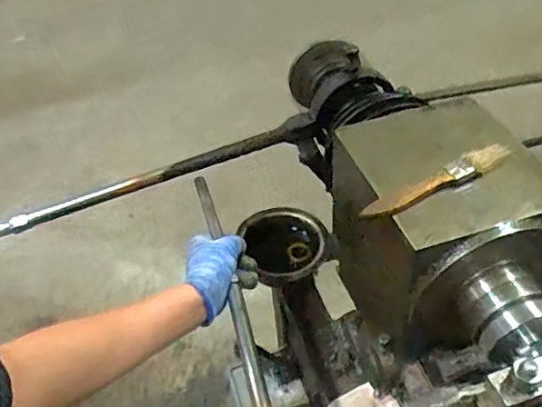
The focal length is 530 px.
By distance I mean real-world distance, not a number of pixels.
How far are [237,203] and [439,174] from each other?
38.3 centimetres

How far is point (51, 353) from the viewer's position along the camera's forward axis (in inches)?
17.13

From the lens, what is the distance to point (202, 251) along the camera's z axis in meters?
0.590

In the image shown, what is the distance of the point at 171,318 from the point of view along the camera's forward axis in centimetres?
52.4

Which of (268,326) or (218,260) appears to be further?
(268,326)

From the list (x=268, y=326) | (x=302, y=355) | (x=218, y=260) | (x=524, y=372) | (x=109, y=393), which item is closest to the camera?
(x=524, y=372)

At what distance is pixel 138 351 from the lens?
49.5 cm

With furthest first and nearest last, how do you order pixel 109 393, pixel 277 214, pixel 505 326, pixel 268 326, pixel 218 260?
pixel 268 326
pixel 109 393
pixel 277 214
pixel 218 260
pixel 505 326

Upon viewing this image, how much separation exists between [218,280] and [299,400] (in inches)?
9.40

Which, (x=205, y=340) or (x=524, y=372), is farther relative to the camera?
(x=205, y=340)

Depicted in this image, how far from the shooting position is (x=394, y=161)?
576 mm

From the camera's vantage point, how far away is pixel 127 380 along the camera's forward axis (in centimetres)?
144.6

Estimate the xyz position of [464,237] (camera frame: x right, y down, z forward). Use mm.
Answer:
(153, 27, 417)

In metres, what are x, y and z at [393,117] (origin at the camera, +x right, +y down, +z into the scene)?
(0.126, -0.089, 0.543)

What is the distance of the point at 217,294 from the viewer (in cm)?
56.6

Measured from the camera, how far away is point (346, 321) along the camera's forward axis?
704 millimetres

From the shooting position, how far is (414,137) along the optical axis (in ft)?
1.844

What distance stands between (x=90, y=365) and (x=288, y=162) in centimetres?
37.1

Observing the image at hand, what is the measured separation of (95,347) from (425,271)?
0.945ft

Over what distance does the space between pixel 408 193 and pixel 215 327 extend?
114.5 cm

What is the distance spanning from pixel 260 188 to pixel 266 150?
90 millimetres

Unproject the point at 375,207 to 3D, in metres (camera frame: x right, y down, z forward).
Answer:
(0.087, 0.003, 0.439)

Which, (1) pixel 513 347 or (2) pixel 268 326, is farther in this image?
(2) pixel 268 326
